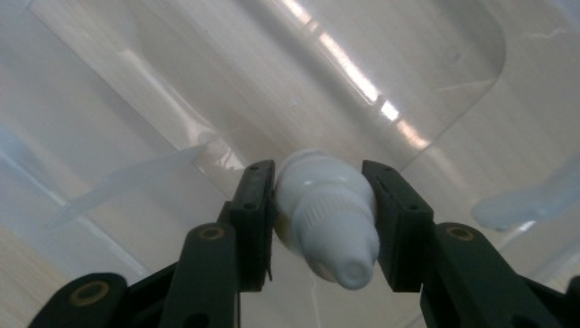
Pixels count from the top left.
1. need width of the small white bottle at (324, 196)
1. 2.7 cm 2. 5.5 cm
1
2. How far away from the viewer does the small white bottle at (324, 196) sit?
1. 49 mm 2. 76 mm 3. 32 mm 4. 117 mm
2
